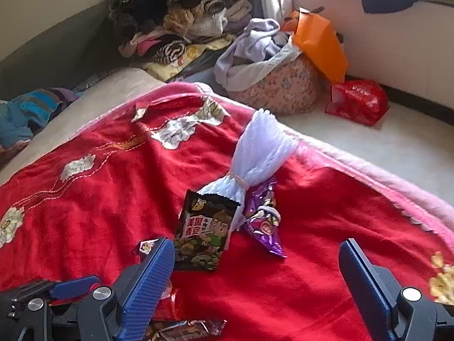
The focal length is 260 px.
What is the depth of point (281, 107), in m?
1.376
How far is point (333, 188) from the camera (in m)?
0.257
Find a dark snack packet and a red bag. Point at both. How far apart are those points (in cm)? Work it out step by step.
Dark snack packet: at (207, 216), depth ≈ 20.9 cm
Red bag: at (361, 100), depth ≈ 122.1 cm
Offset across the image ≈ 73.0 cm
Depth offset = 122.1 - 20.9 = 101.2 cm
Distance = √(offset across the image² + depth offset²) = √(73.0² + 101.2²) = 124.8 cm
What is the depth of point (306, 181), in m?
0.265
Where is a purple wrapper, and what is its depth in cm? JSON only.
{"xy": [262, 216], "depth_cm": 23.4}
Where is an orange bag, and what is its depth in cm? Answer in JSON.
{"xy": [315, 36], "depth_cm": 118.1}
